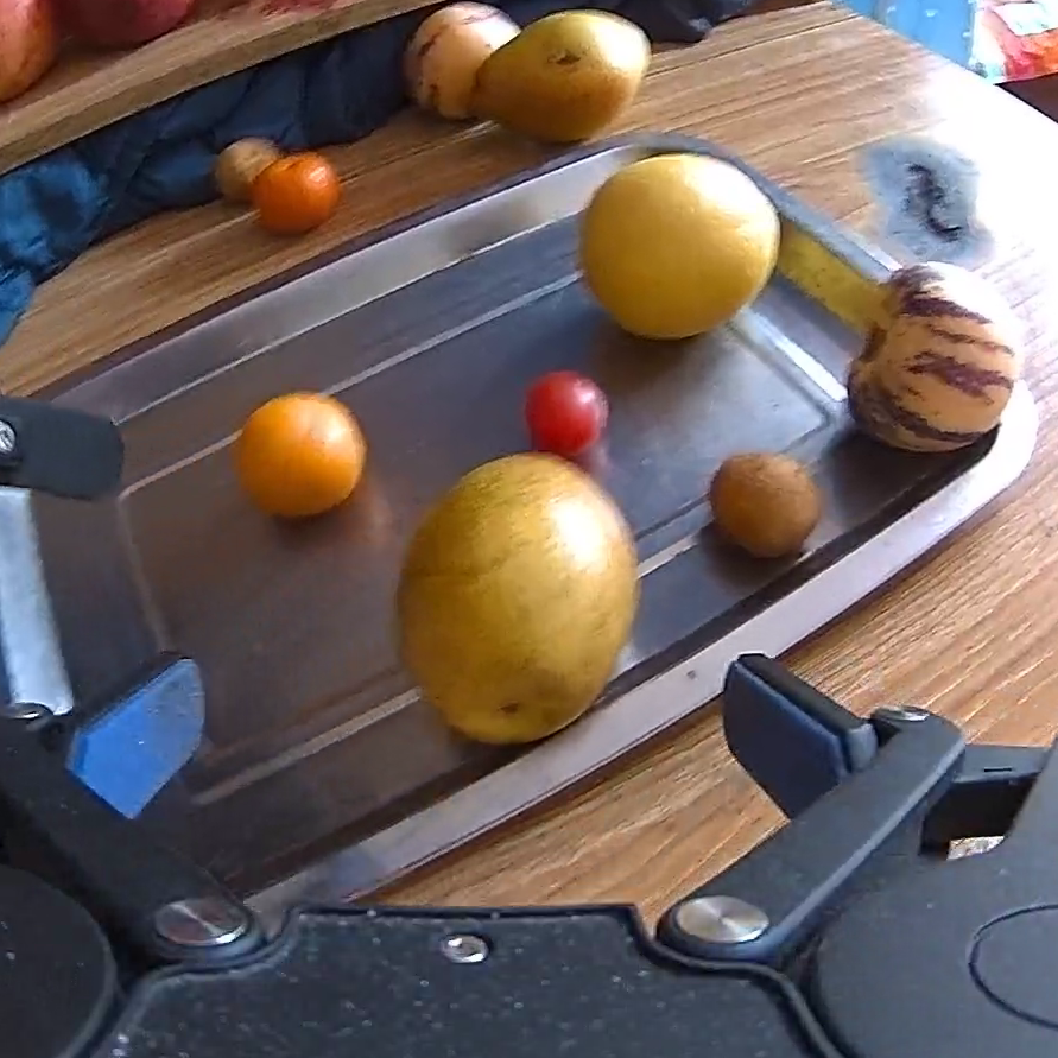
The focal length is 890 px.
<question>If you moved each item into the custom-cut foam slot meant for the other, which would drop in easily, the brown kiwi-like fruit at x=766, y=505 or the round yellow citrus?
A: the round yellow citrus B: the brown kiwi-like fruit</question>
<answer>B</answer>
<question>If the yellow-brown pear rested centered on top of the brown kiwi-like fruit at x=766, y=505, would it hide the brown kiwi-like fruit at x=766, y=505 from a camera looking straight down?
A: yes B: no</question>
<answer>A</answer>
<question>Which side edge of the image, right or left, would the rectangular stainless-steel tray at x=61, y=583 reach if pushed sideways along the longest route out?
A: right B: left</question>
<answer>A</answer>
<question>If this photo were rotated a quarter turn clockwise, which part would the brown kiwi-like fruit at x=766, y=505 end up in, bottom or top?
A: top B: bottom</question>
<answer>B</answer>
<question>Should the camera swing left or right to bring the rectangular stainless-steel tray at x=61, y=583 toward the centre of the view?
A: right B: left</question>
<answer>B</answer>
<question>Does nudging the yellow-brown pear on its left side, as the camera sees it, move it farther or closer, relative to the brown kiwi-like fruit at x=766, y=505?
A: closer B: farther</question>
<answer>A</answer>
